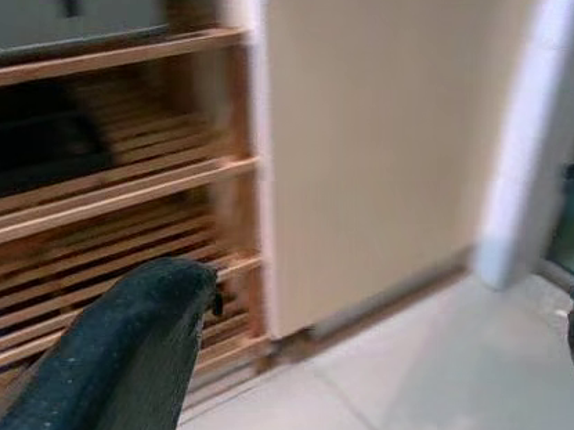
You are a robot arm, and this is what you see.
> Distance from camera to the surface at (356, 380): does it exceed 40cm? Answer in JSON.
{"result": true}
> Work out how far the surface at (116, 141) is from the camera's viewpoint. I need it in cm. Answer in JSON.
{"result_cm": 85.5}
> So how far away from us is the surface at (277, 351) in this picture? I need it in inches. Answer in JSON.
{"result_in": 41.1}
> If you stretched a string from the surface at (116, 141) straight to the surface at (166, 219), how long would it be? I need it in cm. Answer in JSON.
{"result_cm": 14.3}
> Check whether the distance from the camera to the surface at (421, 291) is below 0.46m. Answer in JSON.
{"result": false}
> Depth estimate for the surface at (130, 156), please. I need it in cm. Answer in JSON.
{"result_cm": 83.2}
